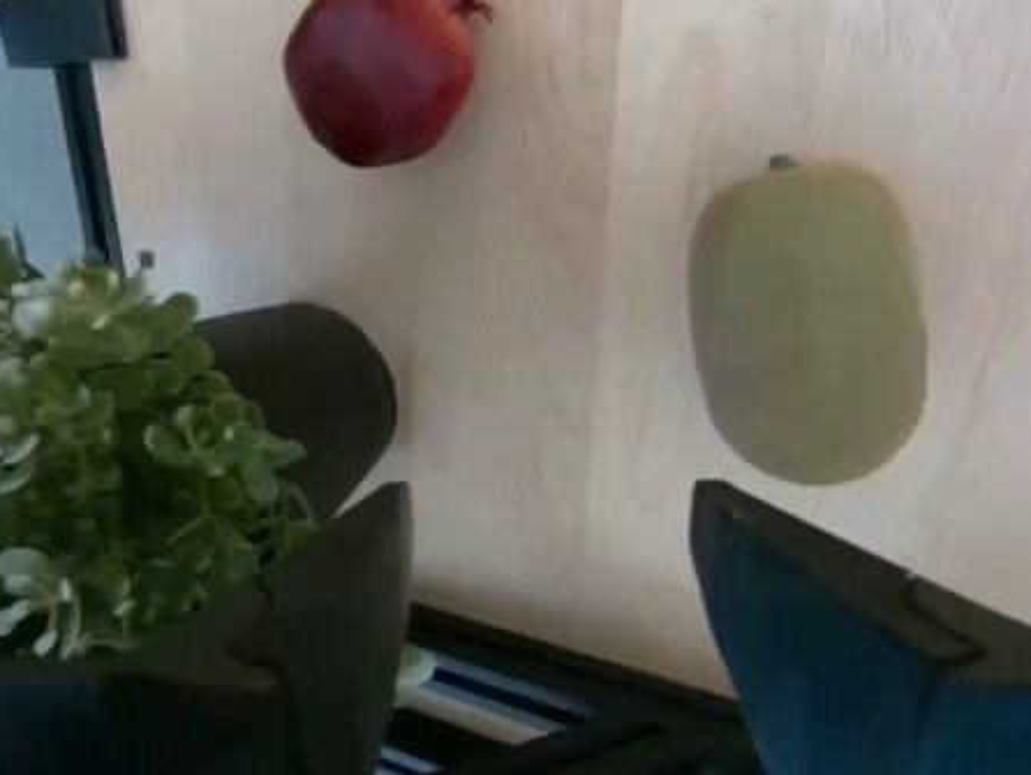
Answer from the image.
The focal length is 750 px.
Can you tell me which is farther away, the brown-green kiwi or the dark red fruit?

dark red fruit

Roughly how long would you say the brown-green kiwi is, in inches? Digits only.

2.7

